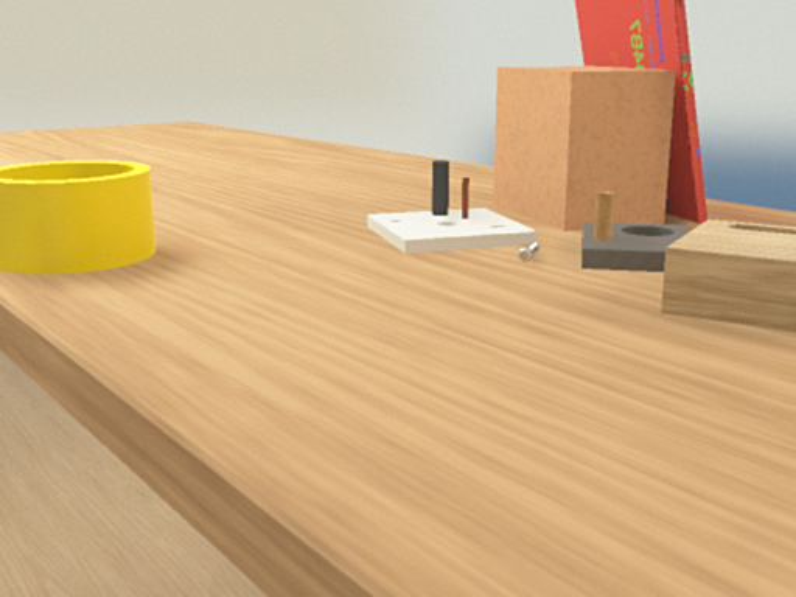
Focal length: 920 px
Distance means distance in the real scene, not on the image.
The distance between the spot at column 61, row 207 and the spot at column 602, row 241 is 28.7 centimetres.
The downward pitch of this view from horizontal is 16°.
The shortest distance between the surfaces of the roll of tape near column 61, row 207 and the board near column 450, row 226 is 13.6 centimetres.
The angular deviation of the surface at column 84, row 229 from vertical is 0°.
